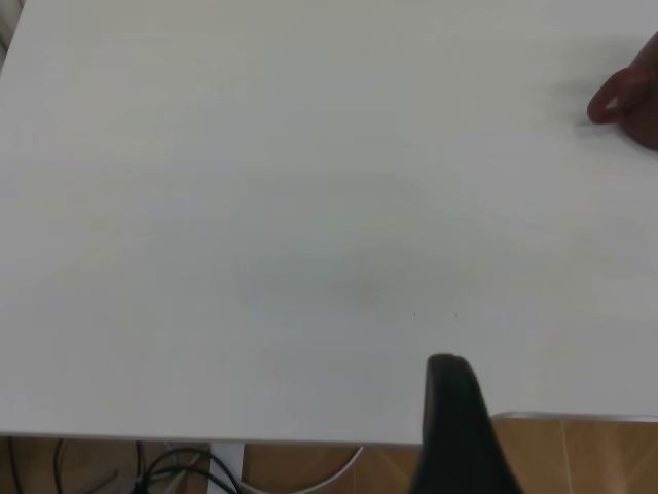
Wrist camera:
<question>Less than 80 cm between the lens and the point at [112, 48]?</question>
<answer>Yes.</answer>
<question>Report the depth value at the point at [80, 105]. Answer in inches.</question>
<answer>23.3 in.</answer>
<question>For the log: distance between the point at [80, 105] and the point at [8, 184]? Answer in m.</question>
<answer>0.098 m.</answer>
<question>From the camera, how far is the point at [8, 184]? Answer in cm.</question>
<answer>55.7 cm.</answer>
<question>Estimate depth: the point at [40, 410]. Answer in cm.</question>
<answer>47.5 cm.</answer>
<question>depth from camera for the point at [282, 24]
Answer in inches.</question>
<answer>24.9 in.</answer>
